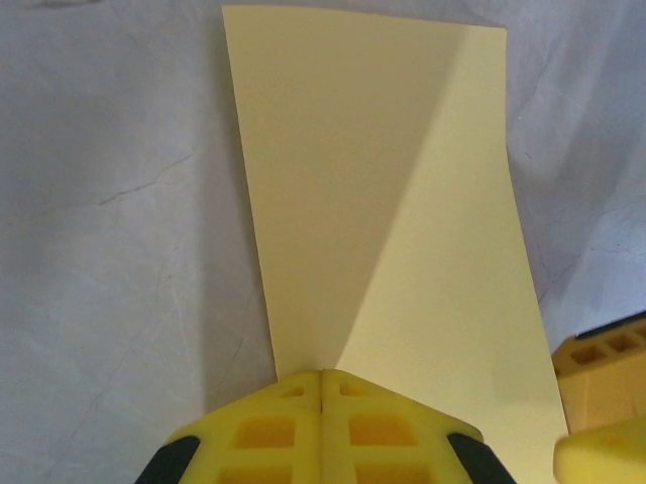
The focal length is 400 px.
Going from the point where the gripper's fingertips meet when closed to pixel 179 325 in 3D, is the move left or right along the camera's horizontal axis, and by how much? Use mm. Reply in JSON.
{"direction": "left", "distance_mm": 26}

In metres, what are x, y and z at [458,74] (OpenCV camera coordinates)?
(0.039, -0.047, 0.109)

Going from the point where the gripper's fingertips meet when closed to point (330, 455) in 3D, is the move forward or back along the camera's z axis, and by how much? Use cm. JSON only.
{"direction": "back", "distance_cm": 3.4}

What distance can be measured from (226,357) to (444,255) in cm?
7.1

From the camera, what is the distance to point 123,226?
0.209 feet

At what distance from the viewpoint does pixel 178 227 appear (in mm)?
69

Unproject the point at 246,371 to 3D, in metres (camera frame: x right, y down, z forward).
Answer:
(-0.015, 0.027, 0.082)

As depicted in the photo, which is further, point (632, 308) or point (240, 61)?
point (632, 308)

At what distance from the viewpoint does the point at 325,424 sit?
0.219 feet

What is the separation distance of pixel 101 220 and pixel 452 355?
0.359 feet

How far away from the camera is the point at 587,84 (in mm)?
157

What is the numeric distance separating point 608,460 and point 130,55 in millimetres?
141

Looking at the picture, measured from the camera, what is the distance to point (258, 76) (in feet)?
0.243

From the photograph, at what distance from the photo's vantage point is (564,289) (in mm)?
175

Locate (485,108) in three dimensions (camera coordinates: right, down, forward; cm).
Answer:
(5.0, -4.1, 11.8)

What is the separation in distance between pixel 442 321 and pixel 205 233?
0.081 m

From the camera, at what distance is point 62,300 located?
0.060m

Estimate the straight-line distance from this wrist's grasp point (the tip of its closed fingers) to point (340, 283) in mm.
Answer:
26

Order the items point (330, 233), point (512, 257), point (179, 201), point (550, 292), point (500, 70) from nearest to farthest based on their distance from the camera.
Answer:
point (179, 201), point (330, 233), point (500, 70), point (512, 257), point (550, 292)

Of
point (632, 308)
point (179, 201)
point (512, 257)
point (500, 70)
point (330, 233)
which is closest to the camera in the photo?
point (179, 201)

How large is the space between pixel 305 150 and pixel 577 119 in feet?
0.439

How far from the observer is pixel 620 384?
130 millimetres

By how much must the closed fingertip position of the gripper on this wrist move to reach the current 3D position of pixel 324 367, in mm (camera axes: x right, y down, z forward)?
(1, -5, 2)

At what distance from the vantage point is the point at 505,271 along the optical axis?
0.140 metres

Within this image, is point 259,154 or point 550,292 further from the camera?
point 550,292

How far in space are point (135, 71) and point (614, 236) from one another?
0.765ft
